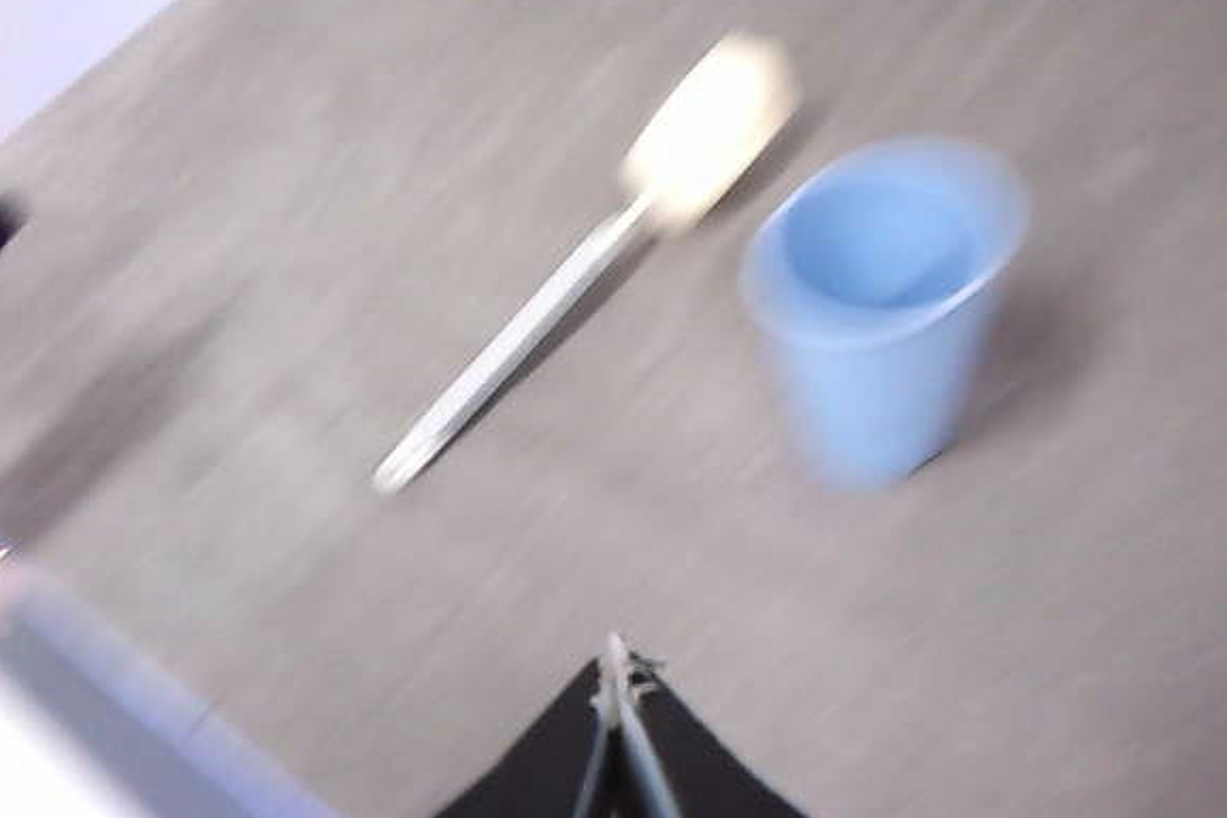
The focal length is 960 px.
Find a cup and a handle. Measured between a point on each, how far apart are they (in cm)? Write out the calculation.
Cup: at (872, 275), depth ≈ 38.9 cm
Handle: at (499, 361), depth ≈ 48.2 cm
Offset across the image ≈ 16.4 cm
Depth offset = 48.2 - 38.9 = 9.3 cm
Total distance = √(offset across the image² + depth offset²) = √(16.4² + 9.3²) = 18.9 cm
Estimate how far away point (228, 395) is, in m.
0.538
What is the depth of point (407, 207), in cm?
59.4
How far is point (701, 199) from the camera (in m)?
0.503
